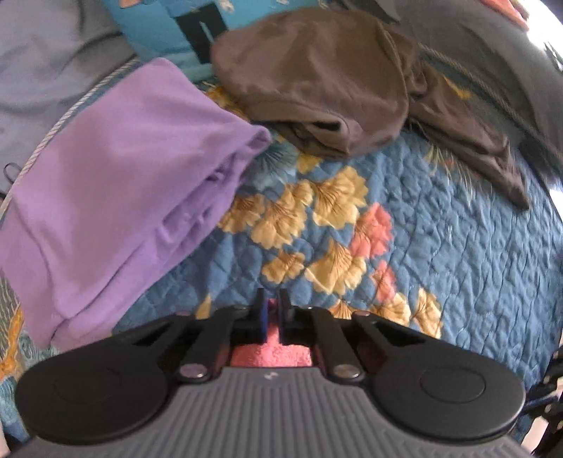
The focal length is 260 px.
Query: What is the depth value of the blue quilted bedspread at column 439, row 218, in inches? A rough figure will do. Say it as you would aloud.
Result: seven inches
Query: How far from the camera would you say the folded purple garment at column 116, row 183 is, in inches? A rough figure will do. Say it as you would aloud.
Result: five inches
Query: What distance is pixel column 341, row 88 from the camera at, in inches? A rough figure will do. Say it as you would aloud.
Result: seven inches
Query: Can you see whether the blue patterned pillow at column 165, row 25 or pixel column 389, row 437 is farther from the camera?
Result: the blue patterned pillow at column 165, row 25
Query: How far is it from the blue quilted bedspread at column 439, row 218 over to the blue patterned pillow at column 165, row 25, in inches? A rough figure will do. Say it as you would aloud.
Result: fourteen inches
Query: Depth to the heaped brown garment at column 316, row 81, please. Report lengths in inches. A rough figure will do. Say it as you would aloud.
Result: seven inches
